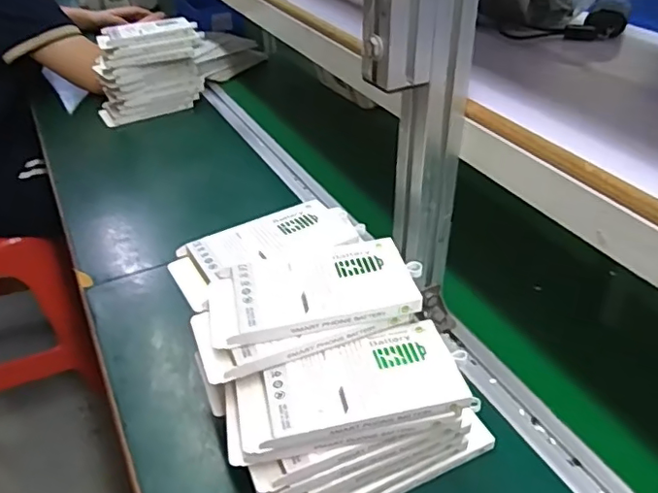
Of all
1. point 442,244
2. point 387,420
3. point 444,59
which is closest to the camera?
point 387,420

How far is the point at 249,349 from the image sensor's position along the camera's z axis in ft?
1.30

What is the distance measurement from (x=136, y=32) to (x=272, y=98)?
1.359 feet

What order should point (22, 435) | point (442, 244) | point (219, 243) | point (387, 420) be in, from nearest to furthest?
point (387, 420) < point (219, 243) < point (442, 244) < point (22, 435)

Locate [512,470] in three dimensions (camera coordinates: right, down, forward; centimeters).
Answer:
(14.6, 17.8, 45.2)

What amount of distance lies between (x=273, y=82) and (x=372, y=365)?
0.99 meters

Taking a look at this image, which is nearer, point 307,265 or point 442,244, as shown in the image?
point 307,265

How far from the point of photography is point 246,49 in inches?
43.77

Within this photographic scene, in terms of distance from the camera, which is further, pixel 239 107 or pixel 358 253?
pixel 239 107

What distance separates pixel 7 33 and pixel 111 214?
1.173ft

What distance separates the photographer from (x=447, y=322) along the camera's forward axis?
58.3 cm

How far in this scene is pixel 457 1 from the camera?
0.42 meters

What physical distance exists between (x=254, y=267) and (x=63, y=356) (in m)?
1.05

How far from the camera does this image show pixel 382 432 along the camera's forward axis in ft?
1.24

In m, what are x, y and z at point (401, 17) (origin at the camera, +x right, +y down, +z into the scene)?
(0.052, -0.163, 0.406)

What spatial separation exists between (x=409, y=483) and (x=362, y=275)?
0.539 feet

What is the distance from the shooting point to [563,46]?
59.7cm

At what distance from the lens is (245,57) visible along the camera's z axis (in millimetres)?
1117

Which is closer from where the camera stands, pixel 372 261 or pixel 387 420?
pixel 387 420

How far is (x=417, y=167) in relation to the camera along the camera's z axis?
49.9 centimetres

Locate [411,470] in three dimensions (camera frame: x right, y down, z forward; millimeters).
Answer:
(63, 169, 430)

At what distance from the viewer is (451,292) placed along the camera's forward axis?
0.63 meters

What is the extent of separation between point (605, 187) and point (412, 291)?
0.485 feet
